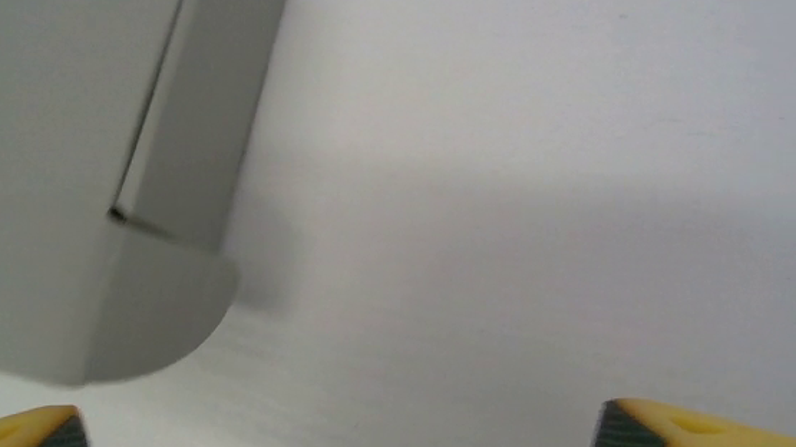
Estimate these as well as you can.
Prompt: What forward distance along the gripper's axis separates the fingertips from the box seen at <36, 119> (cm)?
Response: 6.3 centimetres along the approach axis.

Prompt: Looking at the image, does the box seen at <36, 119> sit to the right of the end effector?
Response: No.

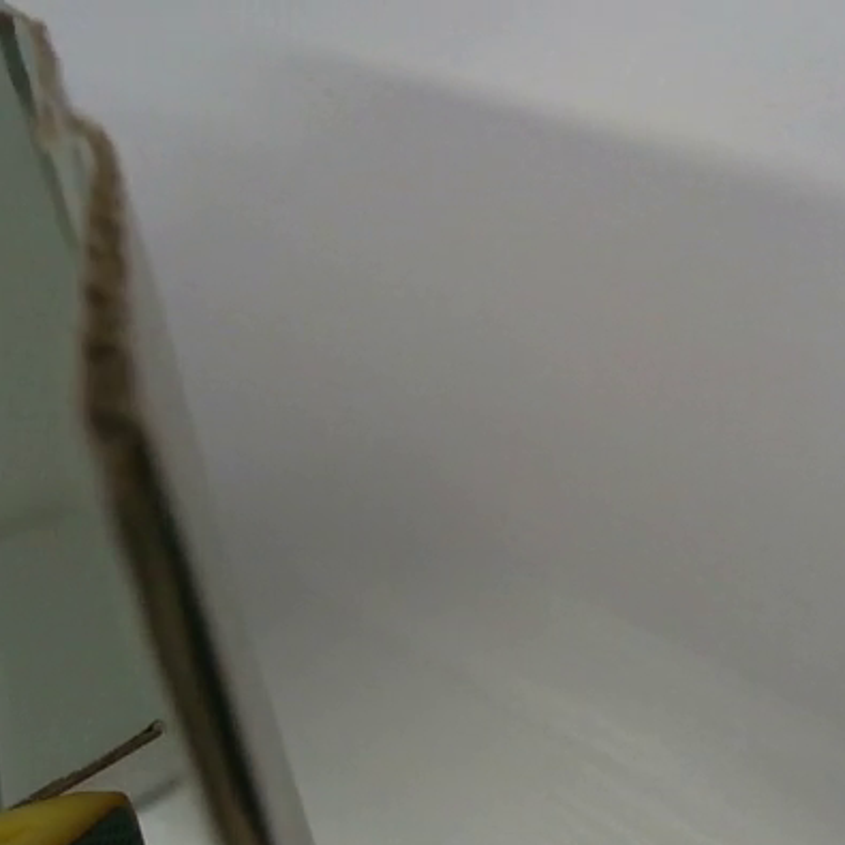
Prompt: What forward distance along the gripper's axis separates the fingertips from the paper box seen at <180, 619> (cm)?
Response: 14.0 centimetres along the approach axis.

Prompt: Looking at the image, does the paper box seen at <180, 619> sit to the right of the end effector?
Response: No.

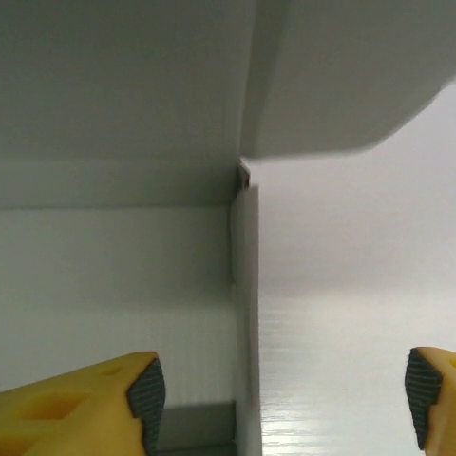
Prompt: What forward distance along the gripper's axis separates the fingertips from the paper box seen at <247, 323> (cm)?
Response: 5.5 centimetres along the approach axis.

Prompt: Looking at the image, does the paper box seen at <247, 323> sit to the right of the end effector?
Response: No.

